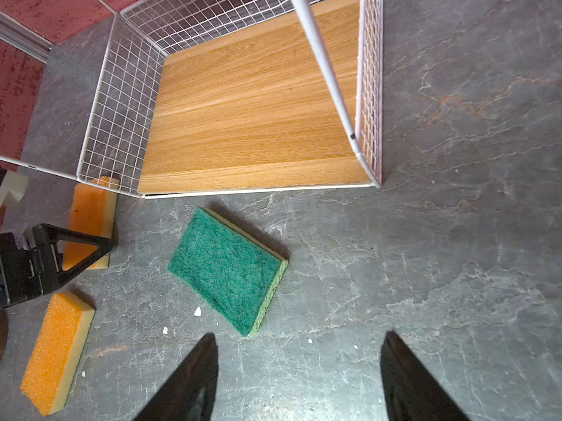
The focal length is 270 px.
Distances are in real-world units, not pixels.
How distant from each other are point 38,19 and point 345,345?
826 millimetres

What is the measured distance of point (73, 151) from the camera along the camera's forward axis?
0.481 metres

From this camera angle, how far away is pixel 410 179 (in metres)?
0.216

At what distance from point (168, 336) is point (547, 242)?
0.343 m

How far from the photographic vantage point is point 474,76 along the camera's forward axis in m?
0.206

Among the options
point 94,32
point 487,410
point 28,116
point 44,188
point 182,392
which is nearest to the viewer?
point 182,392

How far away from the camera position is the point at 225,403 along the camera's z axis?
25.9 cm

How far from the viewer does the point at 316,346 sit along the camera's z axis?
9.00 inches

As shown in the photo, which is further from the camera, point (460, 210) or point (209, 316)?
point (209, 316)

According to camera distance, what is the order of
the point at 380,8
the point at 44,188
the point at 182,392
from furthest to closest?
the point at 44,188 > the point at 380,8 > the point at 182,392

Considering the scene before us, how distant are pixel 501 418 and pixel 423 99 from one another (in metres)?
0.219

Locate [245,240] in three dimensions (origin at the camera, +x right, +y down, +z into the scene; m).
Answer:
(-0.032, 0.026, 0.256)

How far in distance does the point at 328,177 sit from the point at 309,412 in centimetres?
18.0

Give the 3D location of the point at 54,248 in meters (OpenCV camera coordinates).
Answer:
(-0.237, 0.037, 0.300)

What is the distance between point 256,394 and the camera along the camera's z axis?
24.7cm

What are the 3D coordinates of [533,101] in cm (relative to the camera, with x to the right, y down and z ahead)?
(18.6, -7.5, 18.4)

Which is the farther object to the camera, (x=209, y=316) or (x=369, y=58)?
(x=209, y=316)

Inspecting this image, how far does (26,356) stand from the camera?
423mm

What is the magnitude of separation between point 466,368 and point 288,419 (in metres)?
0.142

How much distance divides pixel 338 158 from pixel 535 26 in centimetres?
17.6

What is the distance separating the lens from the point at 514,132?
0.187 metres

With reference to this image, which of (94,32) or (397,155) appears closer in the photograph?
(397,155)

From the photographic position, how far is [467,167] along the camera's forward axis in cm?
19.8
